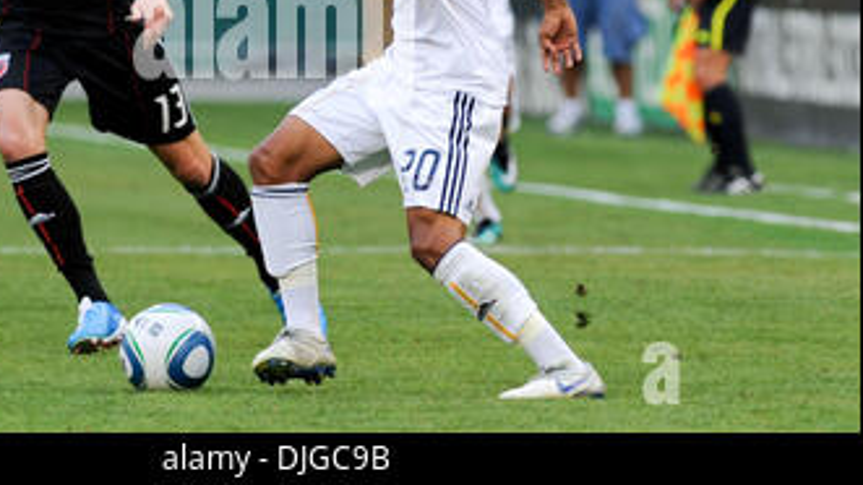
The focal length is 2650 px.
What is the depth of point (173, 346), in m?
8.305
